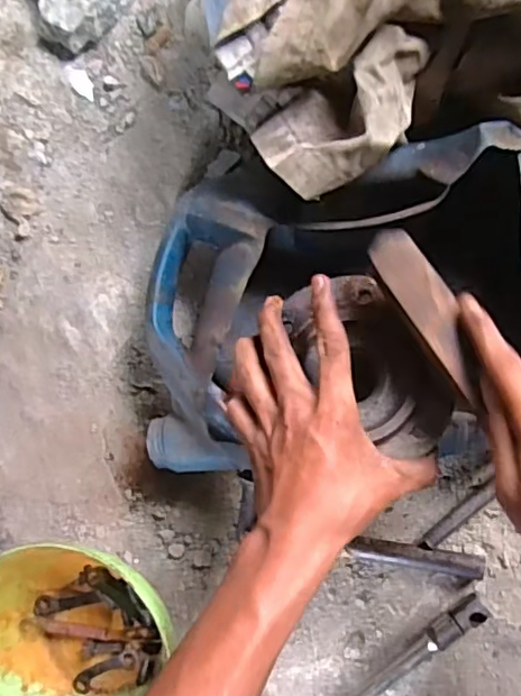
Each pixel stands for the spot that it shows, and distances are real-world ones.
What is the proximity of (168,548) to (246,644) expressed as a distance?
24.3 centimetres

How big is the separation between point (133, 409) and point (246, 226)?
0.196 metres

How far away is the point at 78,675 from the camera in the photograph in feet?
1.751

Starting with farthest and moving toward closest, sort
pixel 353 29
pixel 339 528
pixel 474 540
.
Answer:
pixel 474 540 > pixel 353 29 > pixel 339 528

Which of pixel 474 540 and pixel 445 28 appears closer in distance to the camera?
pixel 445 28

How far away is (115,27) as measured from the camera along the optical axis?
599 mm

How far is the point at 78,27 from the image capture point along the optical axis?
58.1 cm

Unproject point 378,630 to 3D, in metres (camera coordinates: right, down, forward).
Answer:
(0.099, 0.236, 0.493)

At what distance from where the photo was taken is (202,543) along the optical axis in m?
0.543

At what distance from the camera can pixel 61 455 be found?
1.886ft

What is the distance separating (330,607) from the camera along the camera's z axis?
50.5 centimetres

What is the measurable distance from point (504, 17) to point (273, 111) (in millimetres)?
163

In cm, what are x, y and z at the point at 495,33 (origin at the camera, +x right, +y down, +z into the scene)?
(15.7, -20.5, 43.8)

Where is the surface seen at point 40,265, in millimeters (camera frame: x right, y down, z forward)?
(-192, -68, 597)

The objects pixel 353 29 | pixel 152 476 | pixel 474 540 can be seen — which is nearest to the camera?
pixel 353 29

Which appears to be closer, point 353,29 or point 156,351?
point 353,29

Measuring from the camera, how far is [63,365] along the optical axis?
581mm

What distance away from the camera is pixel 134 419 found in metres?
0.570

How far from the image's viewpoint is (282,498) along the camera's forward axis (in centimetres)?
36.7

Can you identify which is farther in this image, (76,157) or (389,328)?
(76,157)

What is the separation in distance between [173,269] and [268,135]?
0.132 metres

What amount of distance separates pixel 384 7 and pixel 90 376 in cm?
36.4

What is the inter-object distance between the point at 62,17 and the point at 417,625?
58.1cm
